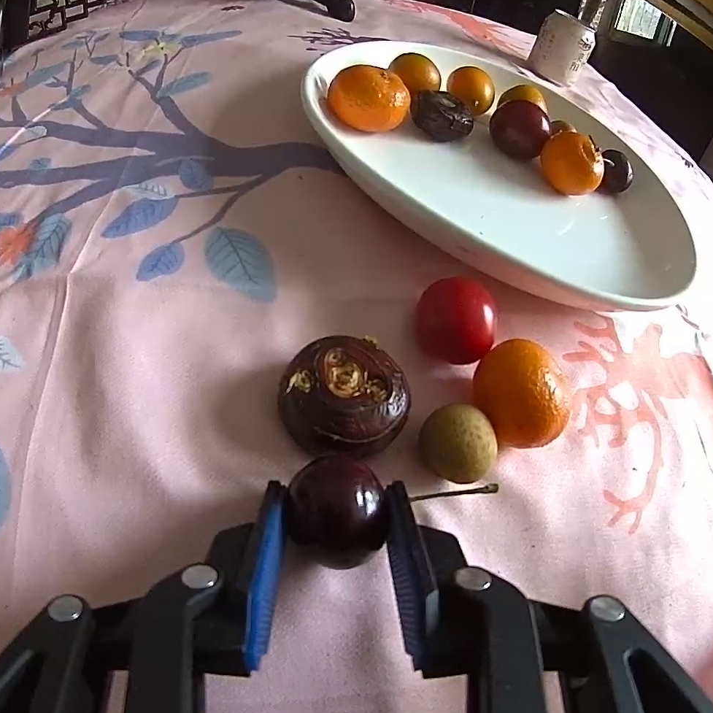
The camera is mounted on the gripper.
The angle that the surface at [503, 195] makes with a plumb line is 90°.
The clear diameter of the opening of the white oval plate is 0.248 metres.
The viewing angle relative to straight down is 34°.
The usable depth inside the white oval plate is 0.029 metres.
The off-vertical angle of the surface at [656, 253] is 47°.
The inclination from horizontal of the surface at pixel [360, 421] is 17°.
